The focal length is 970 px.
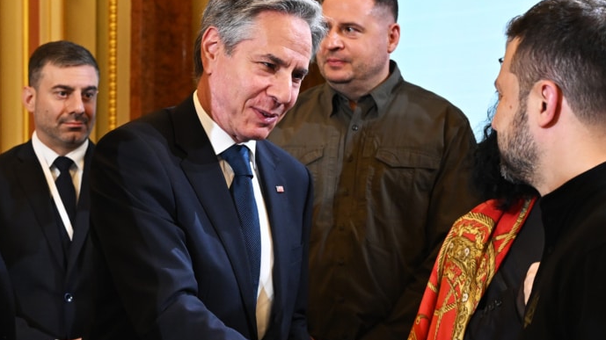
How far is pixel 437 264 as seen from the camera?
244 cm

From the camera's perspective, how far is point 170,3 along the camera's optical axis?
5017mm

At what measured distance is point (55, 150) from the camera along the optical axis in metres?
3.26

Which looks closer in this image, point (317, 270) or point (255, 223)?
point (255, 223)

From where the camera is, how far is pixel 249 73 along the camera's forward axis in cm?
204

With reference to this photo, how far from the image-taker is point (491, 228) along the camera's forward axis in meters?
2.33

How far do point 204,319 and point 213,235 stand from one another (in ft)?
0.67

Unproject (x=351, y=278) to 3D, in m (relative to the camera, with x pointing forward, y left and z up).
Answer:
(3.08, -0.15, -0.34)

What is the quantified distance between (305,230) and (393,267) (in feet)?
2.72

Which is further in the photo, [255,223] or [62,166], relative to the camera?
[62,166]

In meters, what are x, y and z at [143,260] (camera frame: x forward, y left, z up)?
(1.87, 0.31, -0.18)

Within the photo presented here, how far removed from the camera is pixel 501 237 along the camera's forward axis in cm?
229

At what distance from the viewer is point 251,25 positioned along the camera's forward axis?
2.07 m

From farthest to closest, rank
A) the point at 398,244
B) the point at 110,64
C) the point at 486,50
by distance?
1. the point at 110,64
2. the point at 486,50
3. the point at 398,244

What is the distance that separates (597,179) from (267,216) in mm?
909

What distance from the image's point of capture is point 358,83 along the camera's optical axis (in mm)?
3205

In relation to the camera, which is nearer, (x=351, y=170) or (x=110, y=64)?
(x=351, y=170)

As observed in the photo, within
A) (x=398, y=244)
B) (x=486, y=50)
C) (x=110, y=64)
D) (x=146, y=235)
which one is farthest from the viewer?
(x=110, y=64)

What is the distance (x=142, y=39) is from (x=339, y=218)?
2.17 meters

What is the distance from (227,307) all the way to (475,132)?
2.35 m

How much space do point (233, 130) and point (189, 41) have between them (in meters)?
3.12

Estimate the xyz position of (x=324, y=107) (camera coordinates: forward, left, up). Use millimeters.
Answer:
(3336, -74, 214)

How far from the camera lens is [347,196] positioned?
3.19 meters
